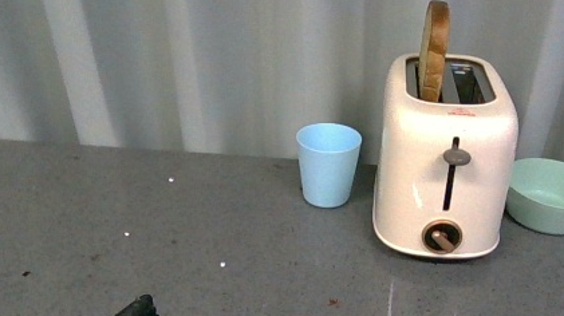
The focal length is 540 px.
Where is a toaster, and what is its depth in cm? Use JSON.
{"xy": [446, 149], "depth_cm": 48.7}
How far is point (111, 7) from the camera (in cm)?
68.1
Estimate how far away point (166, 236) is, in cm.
59.3
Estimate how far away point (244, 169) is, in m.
0.732
